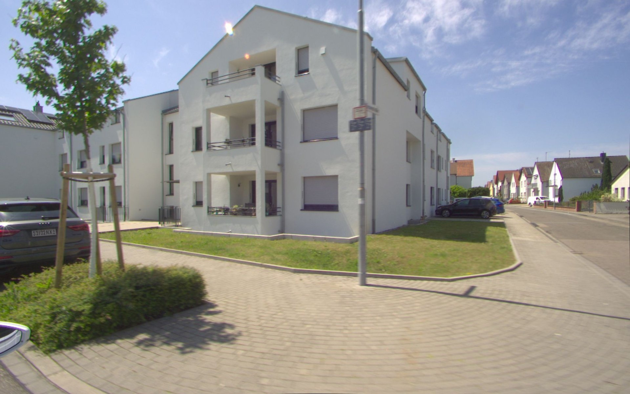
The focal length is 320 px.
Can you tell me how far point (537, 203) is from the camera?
55747mm

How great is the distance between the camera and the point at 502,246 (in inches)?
414

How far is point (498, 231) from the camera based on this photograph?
554 inches

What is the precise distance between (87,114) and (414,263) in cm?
759

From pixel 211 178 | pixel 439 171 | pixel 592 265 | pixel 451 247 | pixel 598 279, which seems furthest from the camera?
pixel 439 171

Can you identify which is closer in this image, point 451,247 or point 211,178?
point 451,247

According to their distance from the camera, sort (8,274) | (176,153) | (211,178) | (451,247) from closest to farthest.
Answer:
1. (8,274)
2. (451,247)
3. (211,178)
4. (176,153)

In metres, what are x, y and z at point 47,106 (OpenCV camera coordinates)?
(-3.79, -1.32, 4.55)

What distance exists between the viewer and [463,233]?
1334 cm

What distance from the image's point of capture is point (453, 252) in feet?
30.6

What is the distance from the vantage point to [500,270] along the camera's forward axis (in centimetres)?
698

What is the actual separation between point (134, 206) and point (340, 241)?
1636cm

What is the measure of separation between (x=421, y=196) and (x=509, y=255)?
539 inches

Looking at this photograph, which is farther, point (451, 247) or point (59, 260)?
point (451, 247)

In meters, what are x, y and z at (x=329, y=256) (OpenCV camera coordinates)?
(0.43, 1.59, 10.04)

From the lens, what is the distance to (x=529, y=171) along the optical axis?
3079 inches

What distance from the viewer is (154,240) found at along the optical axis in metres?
11.6

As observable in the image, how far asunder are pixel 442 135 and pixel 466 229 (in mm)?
17474

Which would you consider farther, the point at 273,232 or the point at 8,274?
the point at 273,232

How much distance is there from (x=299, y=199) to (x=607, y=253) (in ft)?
35.0

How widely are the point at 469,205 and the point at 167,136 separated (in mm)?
22445

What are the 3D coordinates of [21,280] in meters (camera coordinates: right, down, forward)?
(-5.76, 1.46, 6.33)

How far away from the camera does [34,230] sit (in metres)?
5.93
